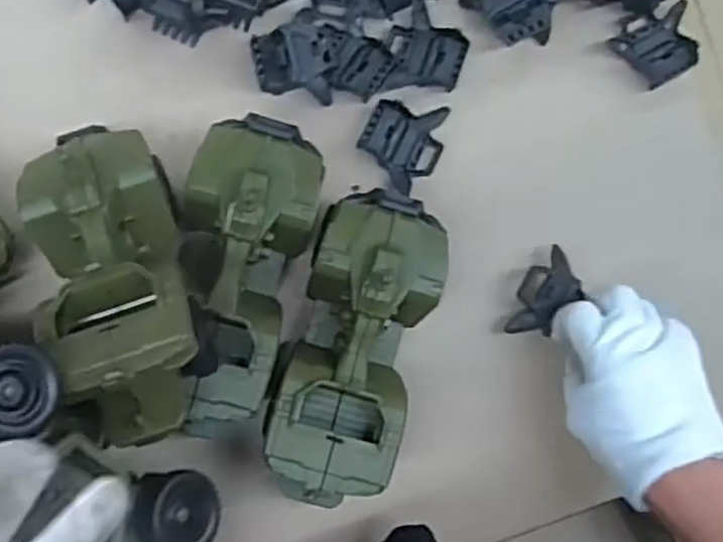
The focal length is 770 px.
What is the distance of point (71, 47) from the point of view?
1.699 ft

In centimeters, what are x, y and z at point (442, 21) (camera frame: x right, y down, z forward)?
(5.8, -18.0, 56.1)

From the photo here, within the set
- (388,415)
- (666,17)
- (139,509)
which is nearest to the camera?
(139,509)

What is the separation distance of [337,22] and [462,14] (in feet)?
0.31

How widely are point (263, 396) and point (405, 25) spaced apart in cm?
27.8

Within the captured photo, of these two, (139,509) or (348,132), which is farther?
(348,132)

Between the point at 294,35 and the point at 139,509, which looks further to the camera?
the point at 294,35

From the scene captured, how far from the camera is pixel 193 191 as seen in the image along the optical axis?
45.9 cm

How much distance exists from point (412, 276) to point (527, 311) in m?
0.10

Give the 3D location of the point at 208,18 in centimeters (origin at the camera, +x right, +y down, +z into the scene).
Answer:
(-9.9, -16.2, 49.6)

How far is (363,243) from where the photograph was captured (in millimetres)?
467

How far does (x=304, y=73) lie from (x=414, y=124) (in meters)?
0.09

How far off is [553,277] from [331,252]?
0.16m

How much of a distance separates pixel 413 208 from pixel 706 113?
257mm

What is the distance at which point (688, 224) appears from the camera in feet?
1.95

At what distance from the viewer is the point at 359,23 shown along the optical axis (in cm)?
54.1

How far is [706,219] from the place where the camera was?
0.59 m

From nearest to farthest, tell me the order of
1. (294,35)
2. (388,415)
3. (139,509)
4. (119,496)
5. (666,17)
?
(119,496)
(139,509)
(388,415)
(294,35)
(666,17)

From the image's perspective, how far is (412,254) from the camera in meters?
0.47

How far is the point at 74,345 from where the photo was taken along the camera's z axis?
1.252 feet

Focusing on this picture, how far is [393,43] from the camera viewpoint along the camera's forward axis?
1.793 feet

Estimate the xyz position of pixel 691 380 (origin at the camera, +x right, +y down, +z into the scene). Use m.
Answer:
(0.202, 0.067, 0.479)

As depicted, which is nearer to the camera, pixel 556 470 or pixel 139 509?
pixel 139 509
